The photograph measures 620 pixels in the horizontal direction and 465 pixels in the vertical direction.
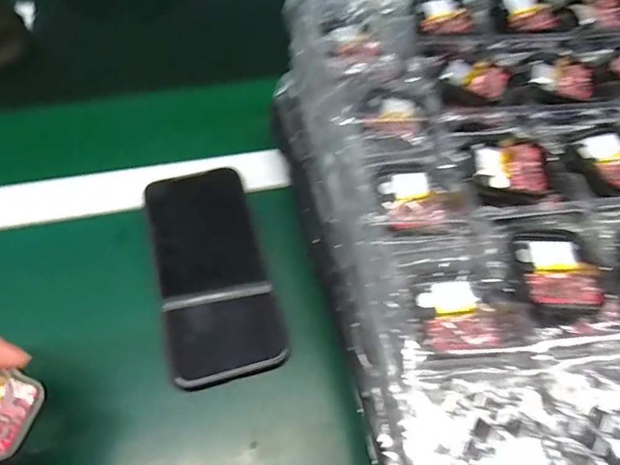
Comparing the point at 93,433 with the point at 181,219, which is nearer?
the point at 93,433

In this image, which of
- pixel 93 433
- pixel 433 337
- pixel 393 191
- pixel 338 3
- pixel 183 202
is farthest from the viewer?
pixel 183 202

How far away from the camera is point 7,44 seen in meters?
1.17

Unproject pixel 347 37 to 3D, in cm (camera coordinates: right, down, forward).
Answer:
(2.5, -13.2, 30.5)

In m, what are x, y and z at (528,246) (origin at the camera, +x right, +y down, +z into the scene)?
(0.106, 0.007, 0.225)

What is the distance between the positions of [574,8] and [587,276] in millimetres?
218

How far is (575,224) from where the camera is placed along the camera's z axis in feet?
0.76

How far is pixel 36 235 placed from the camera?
0.33m

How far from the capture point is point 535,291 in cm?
21.0

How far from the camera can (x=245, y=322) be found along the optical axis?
0.957 ft

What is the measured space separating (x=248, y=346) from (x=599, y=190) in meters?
0.22

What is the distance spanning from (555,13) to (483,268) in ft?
0.71

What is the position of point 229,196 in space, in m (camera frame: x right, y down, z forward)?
(-0.064, -0.028, 0.347)

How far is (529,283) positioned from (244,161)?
244 mm

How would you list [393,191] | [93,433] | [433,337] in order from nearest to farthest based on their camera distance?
1. [433,337]
2. [393,191]
3. [93,433]

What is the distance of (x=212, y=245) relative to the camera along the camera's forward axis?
325mm

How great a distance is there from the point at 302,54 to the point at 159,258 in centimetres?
17.2

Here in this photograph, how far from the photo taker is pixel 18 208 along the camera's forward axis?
0.36 m

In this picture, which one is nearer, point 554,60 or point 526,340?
point 526,340

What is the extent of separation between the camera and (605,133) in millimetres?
267

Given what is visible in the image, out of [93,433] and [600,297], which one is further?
[93,433]

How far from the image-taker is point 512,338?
0.664 ft

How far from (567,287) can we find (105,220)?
0.31m
